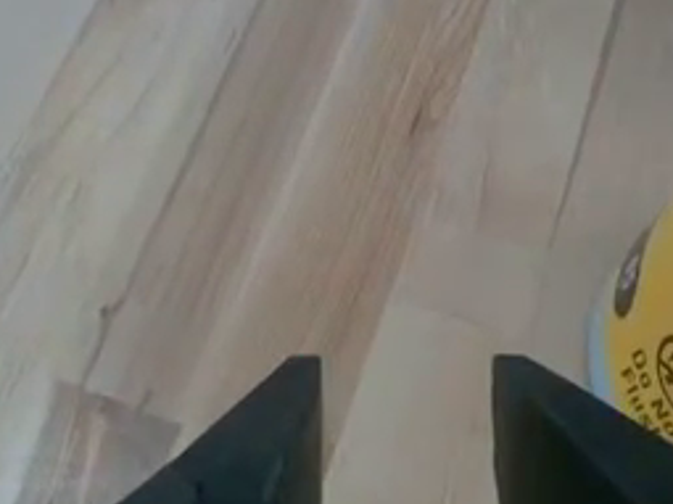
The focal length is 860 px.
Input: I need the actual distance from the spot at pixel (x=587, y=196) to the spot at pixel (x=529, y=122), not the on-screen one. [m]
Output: I get 0.033 metres.
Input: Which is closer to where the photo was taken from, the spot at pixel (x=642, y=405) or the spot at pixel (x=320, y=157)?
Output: The spot at pixel (x=642, y=405) is in front.
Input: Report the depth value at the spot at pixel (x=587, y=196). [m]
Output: It's about 0.282 metres away.
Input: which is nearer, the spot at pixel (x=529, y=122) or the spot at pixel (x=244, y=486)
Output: It's the spot at pixel (x=244, y=486).
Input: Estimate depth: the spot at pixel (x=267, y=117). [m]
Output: The camera is 0.288 metres from the spot at pixel (x=267, y=117).
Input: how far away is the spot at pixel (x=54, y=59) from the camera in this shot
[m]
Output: It's roughly 0.293 metres from the lens.
